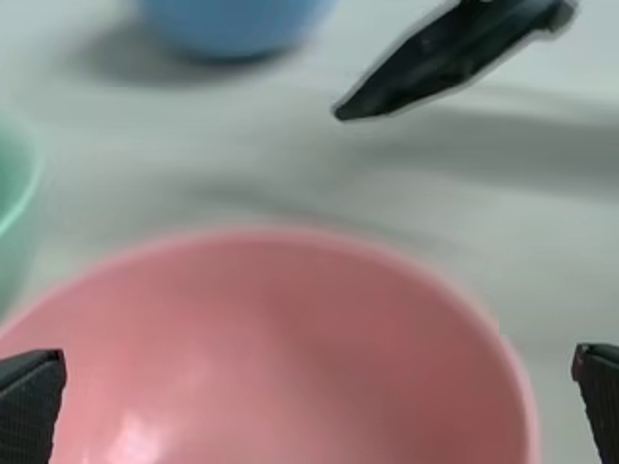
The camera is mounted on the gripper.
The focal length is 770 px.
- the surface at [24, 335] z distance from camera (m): 0.211
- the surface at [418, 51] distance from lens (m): 0.289
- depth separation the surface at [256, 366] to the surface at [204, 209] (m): 0.087
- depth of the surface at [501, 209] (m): 0.325
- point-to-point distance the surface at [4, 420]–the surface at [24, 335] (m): 0.144
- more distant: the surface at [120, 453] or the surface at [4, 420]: surface at [120, 453]
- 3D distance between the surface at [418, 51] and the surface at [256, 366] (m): 0.132
